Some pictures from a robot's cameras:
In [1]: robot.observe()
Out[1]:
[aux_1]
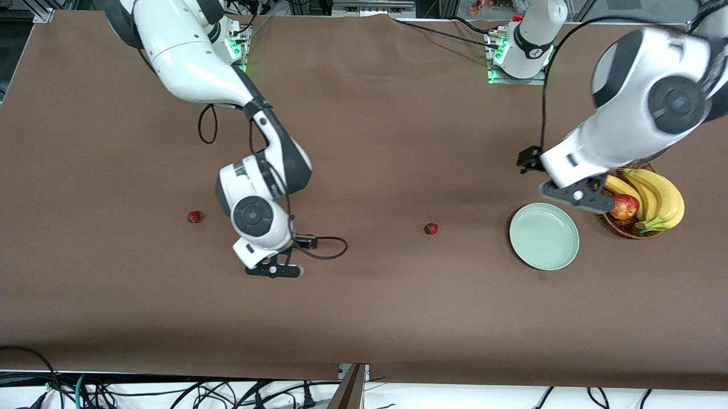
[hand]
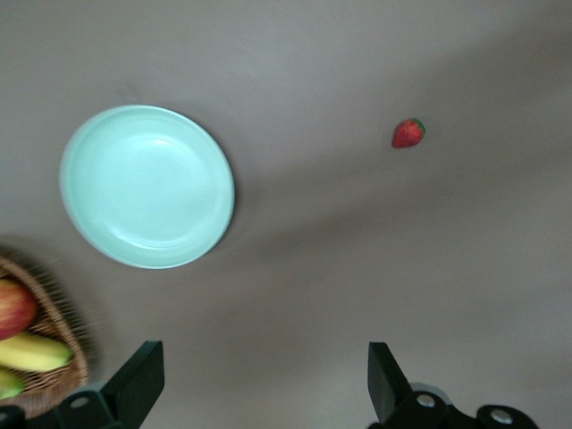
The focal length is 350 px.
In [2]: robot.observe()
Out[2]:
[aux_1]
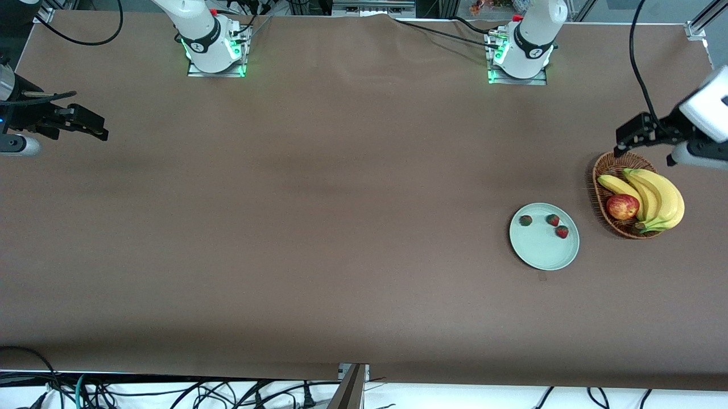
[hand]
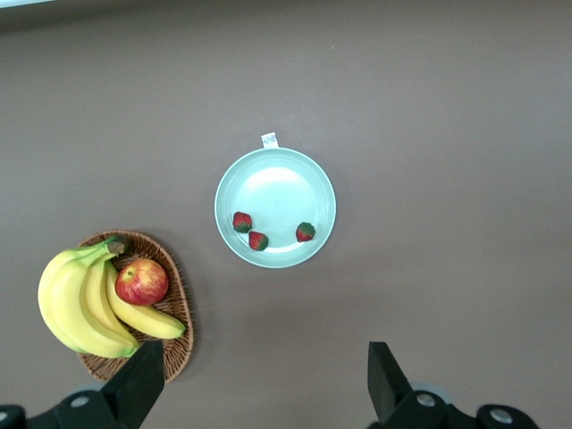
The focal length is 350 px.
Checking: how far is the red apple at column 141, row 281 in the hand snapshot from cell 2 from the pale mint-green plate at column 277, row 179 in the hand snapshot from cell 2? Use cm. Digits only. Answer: 27
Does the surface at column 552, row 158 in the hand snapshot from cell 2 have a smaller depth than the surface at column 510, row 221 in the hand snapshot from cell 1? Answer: No
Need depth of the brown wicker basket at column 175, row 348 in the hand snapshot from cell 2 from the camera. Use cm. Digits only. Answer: 59
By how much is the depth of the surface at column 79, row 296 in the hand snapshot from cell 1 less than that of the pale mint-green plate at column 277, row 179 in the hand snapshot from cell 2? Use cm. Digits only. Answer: 11
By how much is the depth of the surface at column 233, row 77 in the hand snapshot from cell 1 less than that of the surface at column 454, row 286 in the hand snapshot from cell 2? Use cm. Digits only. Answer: 19
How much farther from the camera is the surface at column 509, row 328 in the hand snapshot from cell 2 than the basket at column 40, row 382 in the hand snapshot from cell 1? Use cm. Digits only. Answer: 12
